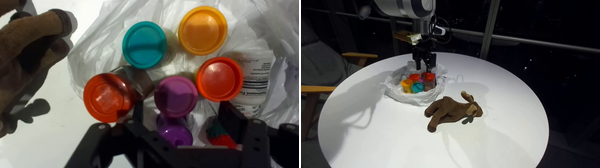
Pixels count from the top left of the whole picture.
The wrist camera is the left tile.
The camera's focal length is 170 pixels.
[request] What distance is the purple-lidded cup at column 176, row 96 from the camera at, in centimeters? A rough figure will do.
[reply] 20
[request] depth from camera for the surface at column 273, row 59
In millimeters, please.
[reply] 236
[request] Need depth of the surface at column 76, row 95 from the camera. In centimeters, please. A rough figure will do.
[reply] 27
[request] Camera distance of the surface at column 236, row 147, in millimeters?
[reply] 231
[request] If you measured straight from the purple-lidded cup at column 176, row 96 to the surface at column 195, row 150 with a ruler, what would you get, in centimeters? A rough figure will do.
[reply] 11
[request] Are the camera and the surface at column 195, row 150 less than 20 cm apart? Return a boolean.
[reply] True
